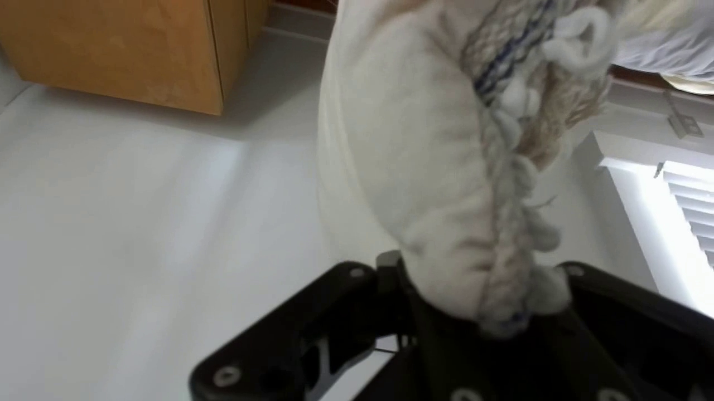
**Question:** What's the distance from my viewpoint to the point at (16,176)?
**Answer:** Maybe 885 mm.

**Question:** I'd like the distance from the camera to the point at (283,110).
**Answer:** Looks like 1163 mm.

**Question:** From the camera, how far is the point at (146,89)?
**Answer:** About 958 mm.

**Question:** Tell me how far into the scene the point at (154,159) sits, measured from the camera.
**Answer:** The camera is 977 mm from the point at (154,159).

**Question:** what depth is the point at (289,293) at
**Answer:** Its depth is about 818 mm.

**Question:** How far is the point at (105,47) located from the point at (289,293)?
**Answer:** Around 663 mm.

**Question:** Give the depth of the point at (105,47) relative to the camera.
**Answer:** I'd say 883 mm.

